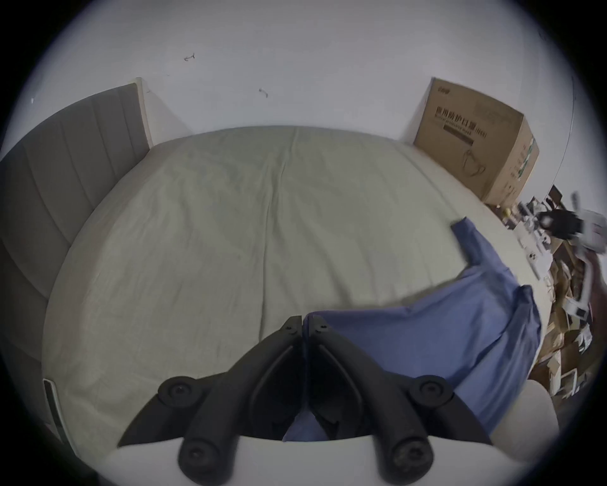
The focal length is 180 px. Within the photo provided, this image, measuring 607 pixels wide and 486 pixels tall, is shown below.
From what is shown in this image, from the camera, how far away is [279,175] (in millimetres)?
387

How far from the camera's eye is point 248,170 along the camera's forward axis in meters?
0.392

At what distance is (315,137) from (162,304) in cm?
70.1

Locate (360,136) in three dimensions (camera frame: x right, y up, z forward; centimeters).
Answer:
(27.3, 51.8, 74.3)

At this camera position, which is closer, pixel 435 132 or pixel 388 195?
pixel 388 195

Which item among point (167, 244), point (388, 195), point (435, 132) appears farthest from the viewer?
point (435, 132)

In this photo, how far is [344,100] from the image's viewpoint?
0.688m

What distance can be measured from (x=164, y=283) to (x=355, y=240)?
11.29 inches

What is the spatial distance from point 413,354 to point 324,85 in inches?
38.50

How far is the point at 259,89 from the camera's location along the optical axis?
0.587m

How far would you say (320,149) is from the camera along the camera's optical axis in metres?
0.527

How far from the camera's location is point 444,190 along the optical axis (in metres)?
0.481

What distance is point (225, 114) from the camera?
25.07 inches

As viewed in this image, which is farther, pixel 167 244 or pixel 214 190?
pixel 214 190

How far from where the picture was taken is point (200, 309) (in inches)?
7.00

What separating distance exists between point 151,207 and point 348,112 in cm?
92.4

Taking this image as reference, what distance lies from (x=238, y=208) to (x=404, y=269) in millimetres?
292

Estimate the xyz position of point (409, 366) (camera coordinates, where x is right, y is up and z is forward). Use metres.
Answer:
(0.116, -0.134, 0.145)

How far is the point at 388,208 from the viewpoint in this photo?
0.343 meters

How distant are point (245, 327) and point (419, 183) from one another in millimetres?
589

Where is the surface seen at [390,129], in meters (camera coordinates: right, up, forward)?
(0.505, 0.666, 0.830)

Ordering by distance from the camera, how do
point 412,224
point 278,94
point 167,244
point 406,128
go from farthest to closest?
point 406,128 → point 278,94 → point 412,224 → point 167,244
